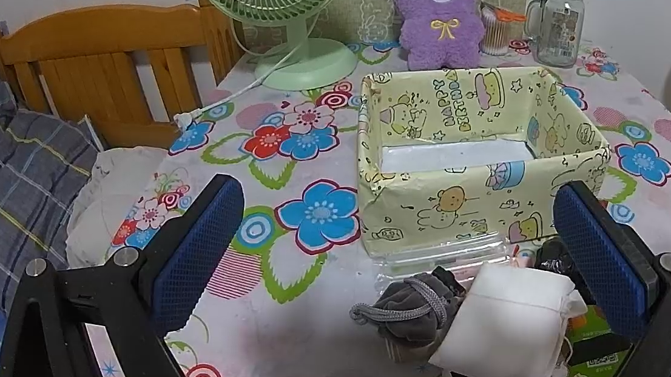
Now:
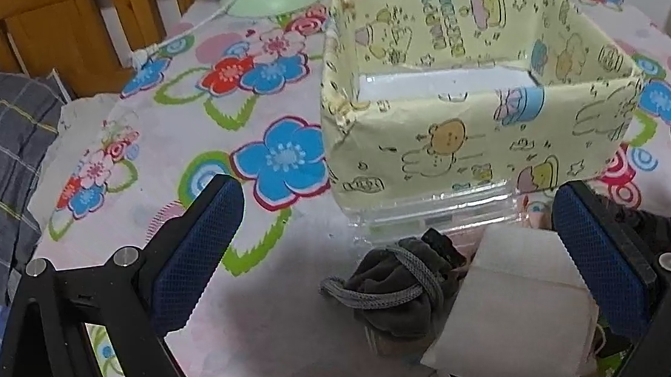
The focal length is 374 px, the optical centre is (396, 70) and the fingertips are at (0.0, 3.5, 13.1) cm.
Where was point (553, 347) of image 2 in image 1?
[529, 352]
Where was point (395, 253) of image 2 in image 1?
[411, 283]
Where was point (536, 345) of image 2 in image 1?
[516, 350]
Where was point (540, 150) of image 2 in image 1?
[525, 208]
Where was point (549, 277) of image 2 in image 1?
[529, 301]
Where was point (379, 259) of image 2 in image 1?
[399, 288]
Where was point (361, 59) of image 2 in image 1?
[385, 134]
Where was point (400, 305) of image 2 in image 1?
[414, 318]
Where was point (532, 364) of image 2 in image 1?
[514, 365]
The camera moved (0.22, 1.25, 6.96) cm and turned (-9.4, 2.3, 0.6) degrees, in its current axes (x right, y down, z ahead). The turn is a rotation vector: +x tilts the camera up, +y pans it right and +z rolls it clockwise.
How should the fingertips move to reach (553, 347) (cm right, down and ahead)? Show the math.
Match in image 1: (529, 352)
Lens distortion: too large to triangulate
Estimated depth ≈ 11.8 cm
Right of the camera ≈ 6.8 cm
Down from the camera ≈ 12.0 cm
Offset = (right, down, depth) − fingertips = (6.8, 12.0, 11.8) − (0.0, 3.5, 13.1) = (6.8, 8.5, -1.3) cm
Between the fingers? no
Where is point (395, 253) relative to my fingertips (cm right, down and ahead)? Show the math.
Match in image 1: (411, 283)
Lens distortion: too large to triangulate
Estimated depth ≈ 17.0 cm
Right of the camera ≈ 0.0 cm
Down from the camera ≈ 9.1 cm
Offset = (right, down, depth) − fingertips = (0.0, 9.1, 17.0) − (0.0, 3.5, 13.1) = (0.0, 5.6, 3.9) cm
Between the fingers? no
